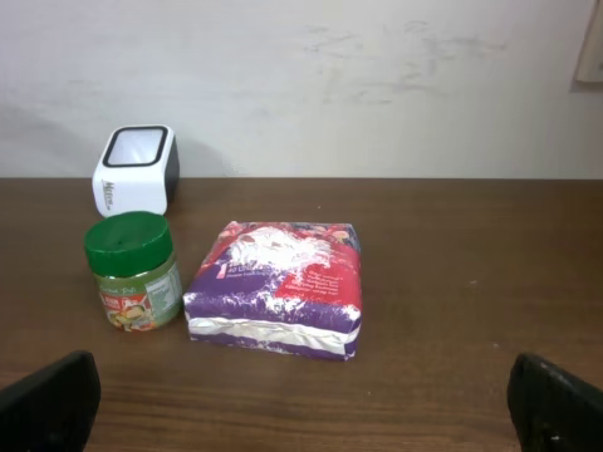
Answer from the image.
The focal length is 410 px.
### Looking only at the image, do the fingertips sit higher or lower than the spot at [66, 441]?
higher

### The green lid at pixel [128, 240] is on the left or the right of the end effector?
left

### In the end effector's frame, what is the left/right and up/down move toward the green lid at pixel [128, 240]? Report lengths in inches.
5.2 to the left, 2.7 down

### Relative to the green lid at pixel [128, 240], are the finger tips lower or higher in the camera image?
lower

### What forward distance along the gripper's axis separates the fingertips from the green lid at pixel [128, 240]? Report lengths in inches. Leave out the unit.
8.1

